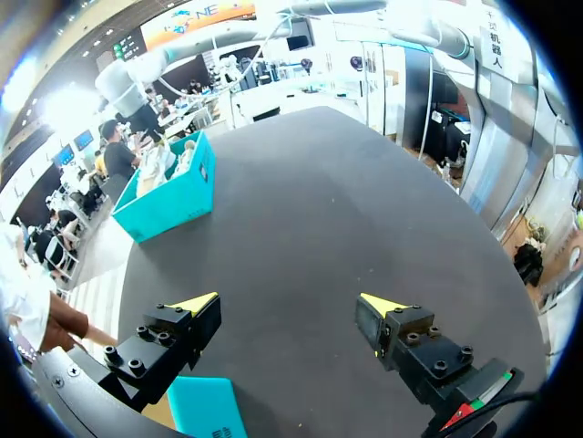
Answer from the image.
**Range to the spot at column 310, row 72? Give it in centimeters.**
Approx. 405.4 centimeters

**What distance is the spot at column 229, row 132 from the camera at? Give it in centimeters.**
Approx. 92.2 centimeters

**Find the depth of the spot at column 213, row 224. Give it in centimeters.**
Approx. 46.5 centimeters

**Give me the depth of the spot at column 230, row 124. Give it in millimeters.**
Approx. 2252 millimeters

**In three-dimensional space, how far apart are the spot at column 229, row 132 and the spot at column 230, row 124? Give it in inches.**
Approx. 64.5 inches

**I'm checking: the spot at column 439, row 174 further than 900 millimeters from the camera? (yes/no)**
Yes

